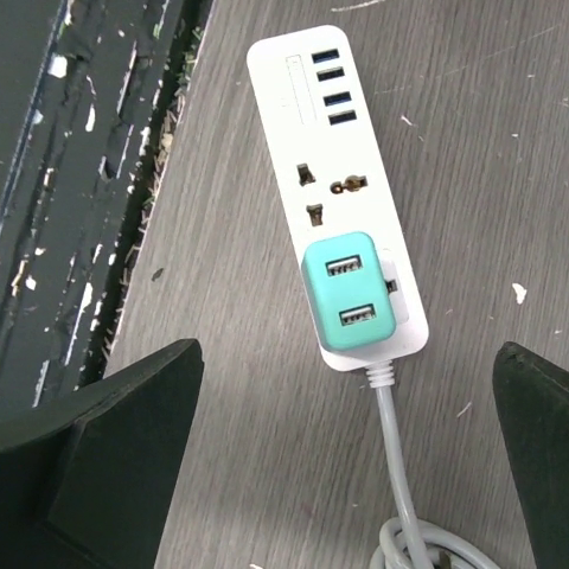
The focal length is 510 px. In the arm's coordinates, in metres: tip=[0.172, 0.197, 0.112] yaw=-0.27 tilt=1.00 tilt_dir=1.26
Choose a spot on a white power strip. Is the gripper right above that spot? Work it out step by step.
White power strip: at (301, 65)
Going straight down, the gripper lands at: (337, 353)
Offset right in the picture ≈ -0.015 m
Offset up in the picture ≈ 0.132 m
Picture right, in the arm's axes = (cos(yaw), sin(yaw)) = (cos(-0.27), sin(-0.27)) = (0.964, -0.267)
Picture up, in the arm's axes = (-sin(yaw), cos(yaw)) = (0.267, 0.964)
Move = offset right × picture right + offset up × picture up = -0.015 × (0.964, -0.267) + 0.132 × (0.267, 0.964) = (0.021, 0.131) m
Goal = tip + move = (0.172, 0.197) + (0.021, 0.131) = (0.193, 0.328) m
Distance to move = √(0.021² + 0.131²) = 0.133 m
Lined up (within 0.02 m)? 0.133 ≥ 0.02, so no
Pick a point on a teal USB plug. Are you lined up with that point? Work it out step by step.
Teal USB plug: at (343, 275)
Going straight down, the gripper lands at: (337, 353)
Offset right in the picture ≈ 0.002 m
Offset up in the picture ≈ 0.026 m
Picture right, in the arm's axes = (cos(yaw), sin(yaw)) = (cos(-0.27), sin(-0.27)) = (0.964, -0.267)
Picture up, in the arm's axes = (-sin(yaw), cos(yaw)) = (0.267, 0.964)
Move = offset right × picture right + offset up × picture up = 0.002 × (0.964, -0.267) + 0.026 × (0.267, 0.964) = (0.009, 0.025) m
Goal = tip + move = (0.172, 0.197) + (0.009, 0.025) = (0.181, 0.222) m
Distance to move = √(0.009² + 0.025²) = 0.027 m
Lined up (within 0.02 m)? 0.027 ≥ 0.02, so no
